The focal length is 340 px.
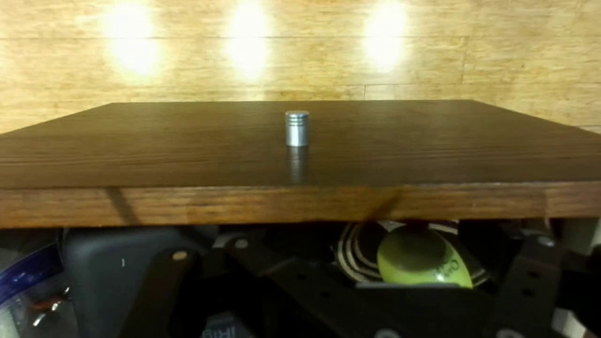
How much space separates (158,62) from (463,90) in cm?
94.0

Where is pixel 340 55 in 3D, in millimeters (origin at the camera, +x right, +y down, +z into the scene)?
(112, -348, 1032)

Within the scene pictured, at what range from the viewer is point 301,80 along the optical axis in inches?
41.45

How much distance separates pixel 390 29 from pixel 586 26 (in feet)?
1.954

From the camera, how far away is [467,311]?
8.8 centimetres

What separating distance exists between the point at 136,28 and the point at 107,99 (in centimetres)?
23.4

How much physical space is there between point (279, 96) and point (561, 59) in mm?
885

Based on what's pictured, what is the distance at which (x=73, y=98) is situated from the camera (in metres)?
1.047

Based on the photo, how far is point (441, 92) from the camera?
1086 mm

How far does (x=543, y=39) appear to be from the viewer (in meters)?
1.047

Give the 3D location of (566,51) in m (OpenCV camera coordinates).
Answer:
(0.814, -0.370, 1.063)

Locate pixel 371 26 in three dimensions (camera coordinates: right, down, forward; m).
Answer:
(0.200, -0.425, 1.009)

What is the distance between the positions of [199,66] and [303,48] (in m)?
0.312

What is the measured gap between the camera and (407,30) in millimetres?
1017

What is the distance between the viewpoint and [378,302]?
9.1 cm

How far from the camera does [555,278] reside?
91 mm

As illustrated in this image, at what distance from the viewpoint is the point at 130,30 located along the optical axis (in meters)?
0.989

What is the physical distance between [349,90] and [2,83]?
104.1 cm
